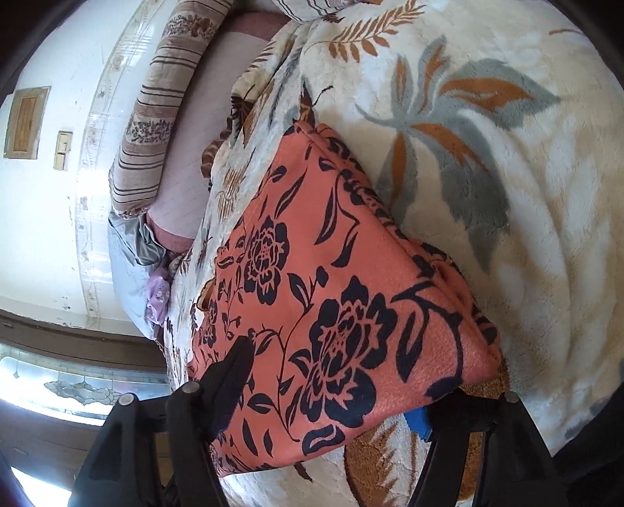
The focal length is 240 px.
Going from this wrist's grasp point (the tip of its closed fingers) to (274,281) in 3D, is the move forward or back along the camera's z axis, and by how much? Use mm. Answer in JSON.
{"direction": "forward", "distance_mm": 57}

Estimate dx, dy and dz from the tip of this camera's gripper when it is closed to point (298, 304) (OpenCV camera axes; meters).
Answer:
(-0.013, -0.017, 0.024)

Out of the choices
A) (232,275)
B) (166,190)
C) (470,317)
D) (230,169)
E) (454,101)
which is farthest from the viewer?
(166,190)

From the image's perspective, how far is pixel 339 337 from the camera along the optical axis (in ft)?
0.357

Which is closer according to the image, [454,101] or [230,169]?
[454,101]

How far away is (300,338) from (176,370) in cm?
79.1

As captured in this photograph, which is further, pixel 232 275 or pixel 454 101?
pixel 232 275

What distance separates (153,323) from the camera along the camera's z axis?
0.825 meters

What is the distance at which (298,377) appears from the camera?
13.7cm

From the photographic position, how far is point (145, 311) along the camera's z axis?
83.4 cm

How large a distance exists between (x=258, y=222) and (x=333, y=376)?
174 mm

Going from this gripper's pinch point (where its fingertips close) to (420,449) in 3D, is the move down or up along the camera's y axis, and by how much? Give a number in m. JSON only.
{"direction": "down", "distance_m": 0.059}

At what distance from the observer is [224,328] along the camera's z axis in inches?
10.53

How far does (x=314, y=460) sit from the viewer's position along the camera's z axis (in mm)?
147

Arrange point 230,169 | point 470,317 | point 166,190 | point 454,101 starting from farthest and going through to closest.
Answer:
point 166,190
point 230,169
point 454,101
point 470,317

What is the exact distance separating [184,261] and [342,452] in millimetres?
743

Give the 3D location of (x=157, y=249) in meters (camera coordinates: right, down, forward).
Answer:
(-0.568, -0.088, 0.721)

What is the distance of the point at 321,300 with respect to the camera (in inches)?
5.14

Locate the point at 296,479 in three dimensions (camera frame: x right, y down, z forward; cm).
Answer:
(-1.9, 18.9, 16.0)

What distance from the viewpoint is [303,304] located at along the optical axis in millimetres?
148

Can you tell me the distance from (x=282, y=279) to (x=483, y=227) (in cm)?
13.6

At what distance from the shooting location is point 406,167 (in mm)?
124

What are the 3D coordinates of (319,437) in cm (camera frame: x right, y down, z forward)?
(0.2, 8.7, 10.7)

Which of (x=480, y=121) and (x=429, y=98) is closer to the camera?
(x=480, y=121)

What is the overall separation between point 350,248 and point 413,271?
0.128 ft

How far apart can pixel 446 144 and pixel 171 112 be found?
2.120 feet

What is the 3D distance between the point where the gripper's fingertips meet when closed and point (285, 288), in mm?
55
